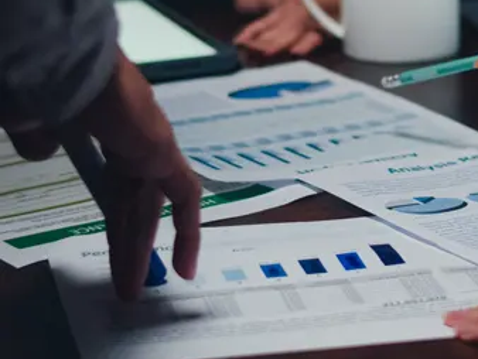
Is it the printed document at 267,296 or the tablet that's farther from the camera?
tablet

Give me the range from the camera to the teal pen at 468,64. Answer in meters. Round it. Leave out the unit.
1.4

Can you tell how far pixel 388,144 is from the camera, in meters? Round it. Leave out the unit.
1.3

